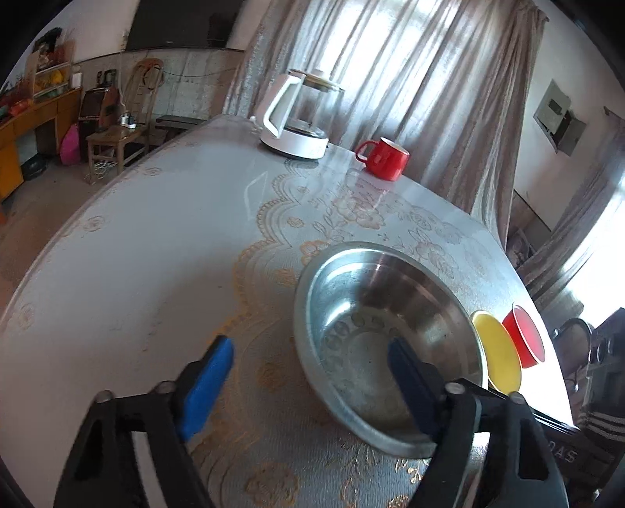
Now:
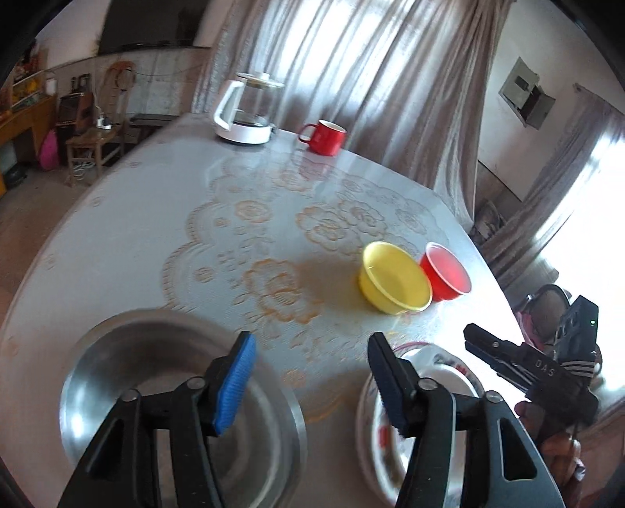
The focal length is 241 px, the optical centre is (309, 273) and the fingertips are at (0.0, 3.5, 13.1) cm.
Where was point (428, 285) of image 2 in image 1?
[520, 360]
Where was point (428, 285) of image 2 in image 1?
[519, 360]
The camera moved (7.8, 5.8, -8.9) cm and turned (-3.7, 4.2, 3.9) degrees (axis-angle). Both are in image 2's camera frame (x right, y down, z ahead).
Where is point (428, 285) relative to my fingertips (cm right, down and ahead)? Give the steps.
Match in image 1: (520, 360)
Lens distortion: too large to triangulate
Depth by eye: about 30.6 cm
Right of the camera: about 16.5 cm
Down from the camera: about 1.6 cm
Offset = (right, down, depth) - fingertips = (16.5, 1.6, 30.6) - (0.0, 3.5, 13.1) = (16.5, -1.9, 17.5) cm
Between the fingers? no
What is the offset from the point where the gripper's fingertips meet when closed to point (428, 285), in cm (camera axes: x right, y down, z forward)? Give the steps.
Match in image 1: (519, 360)
Lens distortion: too large to triangulate
Depth by eye: about 30.6 cm
Right of the camera: about 16.5 cm
Down from the camera: about 1.7 cm
Offset = (right, down, depth) - fingertips = (16.5, 1.7, 30.6) - (0.0, 3.5, 13.1) = (16.5, -1.8, 17.5) cm
Between the fingers? no
